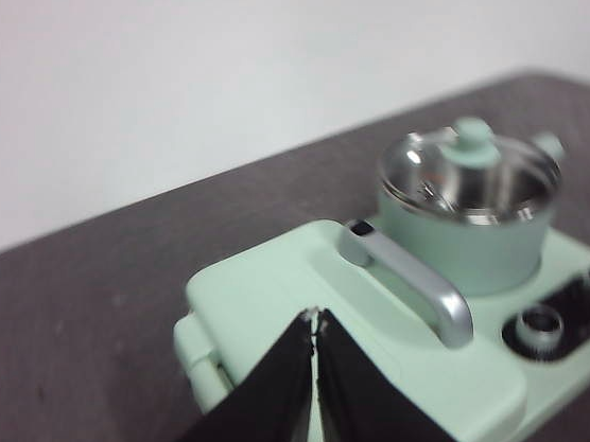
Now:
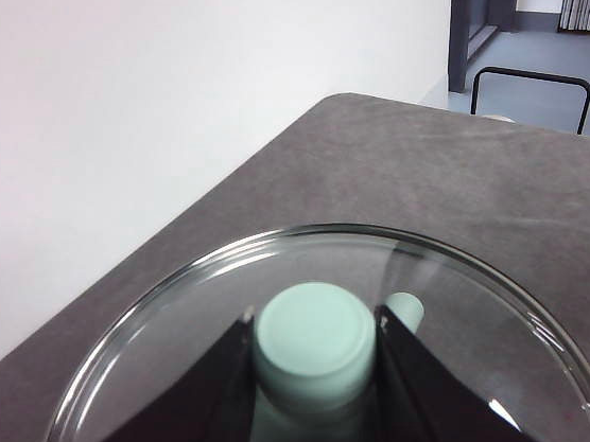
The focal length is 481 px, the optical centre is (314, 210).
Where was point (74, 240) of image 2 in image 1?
[311, 102]
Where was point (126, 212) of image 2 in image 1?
[346, 98]
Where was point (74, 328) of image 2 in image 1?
[297, 158]
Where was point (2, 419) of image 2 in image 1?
[248, 188]
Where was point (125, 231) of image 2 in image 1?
[341, 112]
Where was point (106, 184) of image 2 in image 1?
[340, 71]
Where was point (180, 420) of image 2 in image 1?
on the gripper
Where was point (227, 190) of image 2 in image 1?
[417, 109]
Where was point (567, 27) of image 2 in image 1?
out of view
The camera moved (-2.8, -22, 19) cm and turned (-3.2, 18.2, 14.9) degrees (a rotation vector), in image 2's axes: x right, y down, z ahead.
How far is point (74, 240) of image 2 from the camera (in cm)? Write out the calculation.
Match in image 1: (311, 102)
Lens distortion: small
Corrected for the turn = (311, 102) rotated by (3.2, -18.2, -14.9) degrees = (118, 91)
Disparity in y = 91 − 240 = -149 px
Pixels from centre = 91 − 210 = -119 px
Depth = (focal length × move down − pixels from centre × move ahead) / disparity = (481 × (-22) − (-119) × 19) / (-149) = (-10582 − (-2261)) / (-149) = -8321 / (-149) = 55.8 cm
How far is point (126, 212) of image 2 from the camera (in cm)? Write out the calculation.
Match in image 1: (346, 98)
Lens distortion: small
Corrected for the turn = (346, 98) rotated by (3.2, -18.2, -14.9) degrees = (156, 80)
Disparity in y = 80 − 212 = -132 px
Pixels from centre = 80 − 210 = -130 px
Depth = (focal length × move down − pixels from centre × move ahead) / disparity = (481 × (-22) − (-130) × 19) / (-132) = (-10582 − (-2470)) / (-132) = -8112 / (-132) = 61.5 cm
